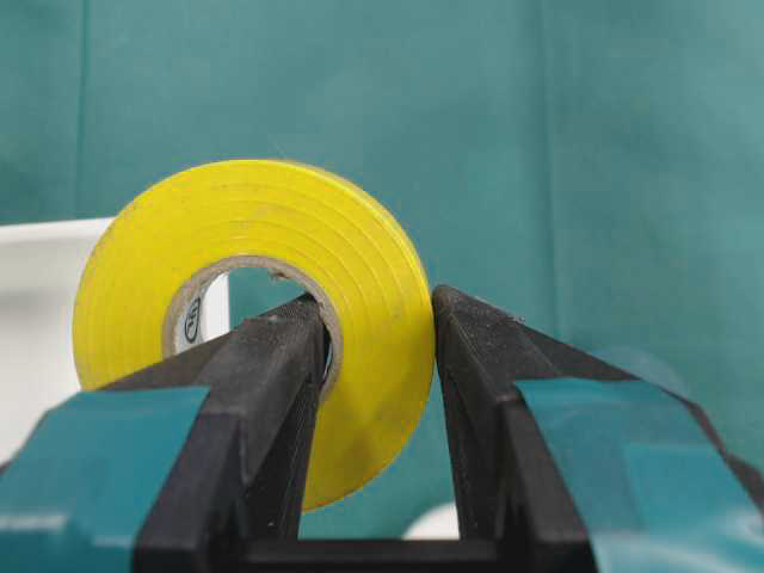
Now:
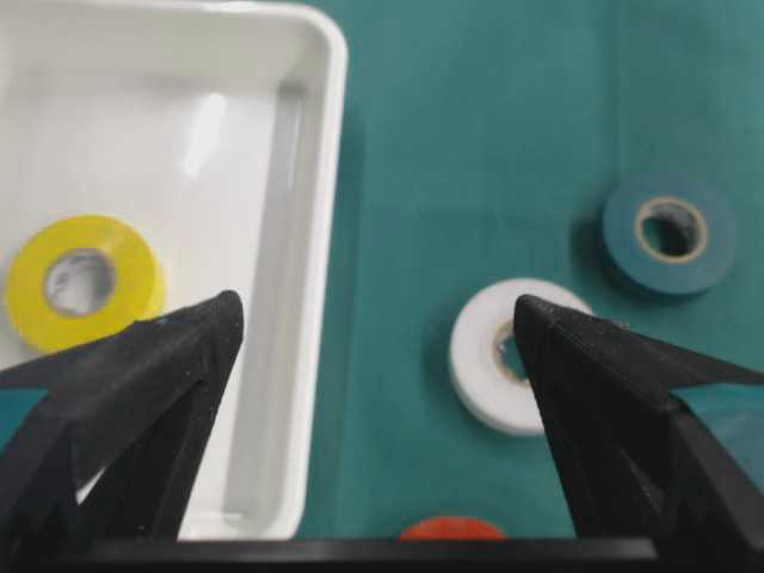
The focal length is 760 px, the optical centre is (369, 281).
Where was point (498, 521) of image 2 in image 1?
out of view
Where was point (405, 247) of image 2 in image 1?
hidden
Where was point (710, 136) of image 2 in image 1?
[663, 276]
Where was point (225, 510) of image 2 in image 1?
out of view
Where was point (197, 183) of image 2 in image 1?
hidden
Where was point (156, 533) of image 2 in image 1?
on the gripper
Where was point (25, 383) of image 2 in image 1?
on the gripper
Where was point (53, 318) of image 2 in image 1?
out of view
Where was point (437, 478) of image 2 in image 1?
out of view
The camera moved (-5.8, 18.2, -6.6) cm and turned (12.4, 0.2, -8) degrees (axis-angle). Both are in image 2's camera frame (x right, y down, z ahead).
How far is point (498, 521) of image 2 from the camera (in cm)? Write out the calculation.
Same point in image 1: out of view, so can't triangulate
Depth ≈ 35.8 cm
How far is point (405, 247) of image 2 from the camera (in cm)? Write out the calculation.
Same point in image 1: hidden, so can't triangulate
Depth ≈ 40.8 cm
